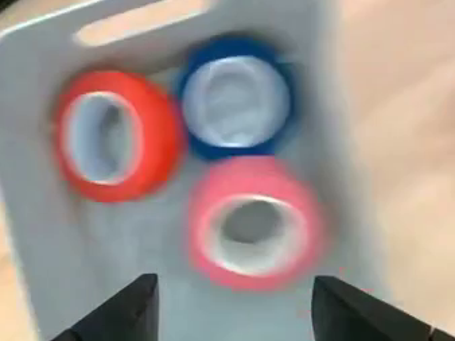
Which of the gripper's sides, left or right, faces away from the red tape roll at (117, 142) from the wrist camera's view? right
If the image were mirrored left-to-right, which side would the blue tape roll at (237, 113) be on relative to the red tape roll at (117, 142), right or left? left
